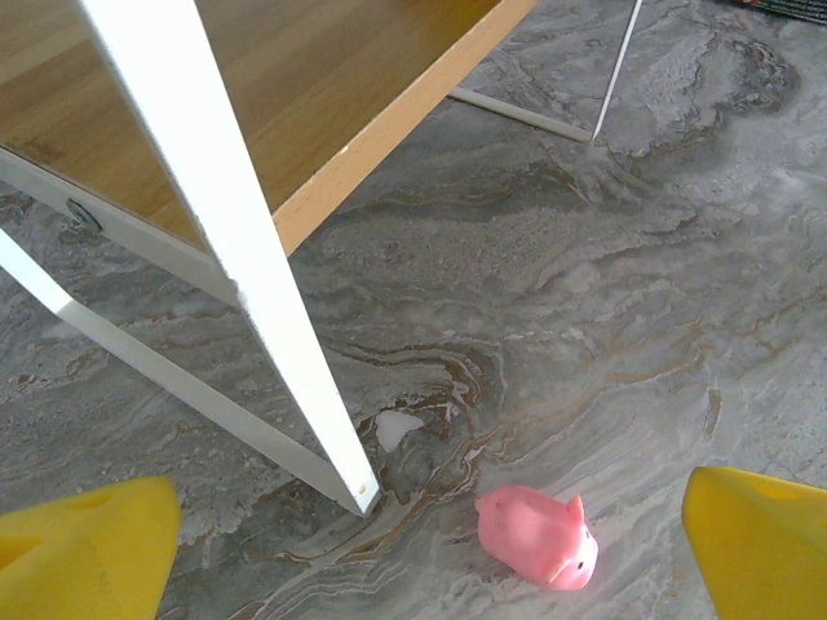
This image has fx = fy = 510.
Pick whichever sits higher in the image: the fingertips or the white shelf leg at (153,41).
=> The white shelf leg at (153,41)
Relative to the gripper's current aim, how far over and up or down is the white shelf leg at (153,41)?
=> Left by 29 mm; up by 74 mm
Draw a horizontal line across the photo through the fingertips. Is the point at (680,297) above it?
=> Yes
